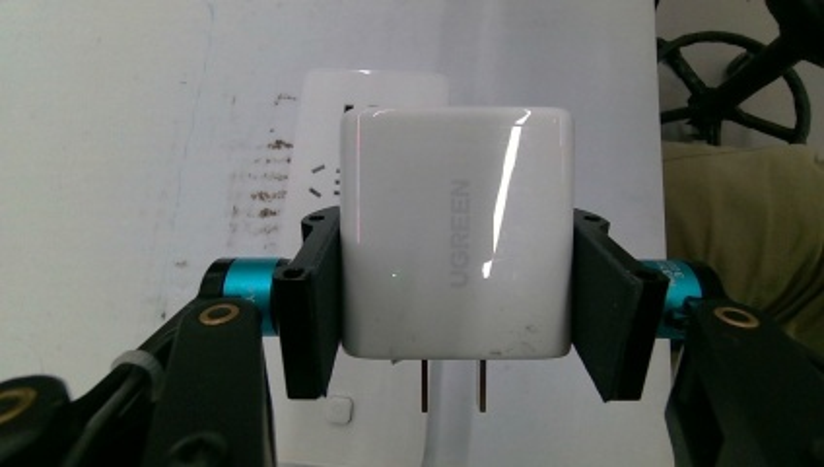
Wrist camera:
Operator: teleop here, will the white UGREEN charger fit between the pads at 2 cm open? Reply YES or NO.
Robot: NO.
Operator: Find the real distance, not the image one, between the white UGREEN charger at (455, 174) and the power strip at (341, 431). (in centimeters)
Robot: 16.5
